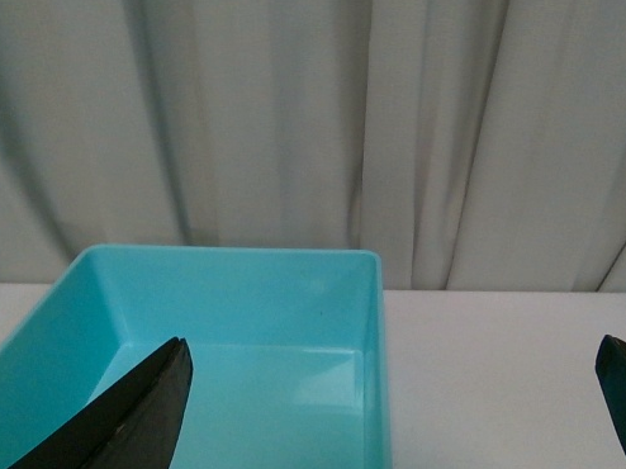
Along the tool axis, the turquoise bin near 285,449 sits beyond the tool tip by 17 centimetres.
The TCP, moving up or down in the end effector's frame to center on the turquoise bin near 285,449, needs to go 25 centimetres down.
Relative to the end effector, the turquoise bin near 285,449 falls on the left.
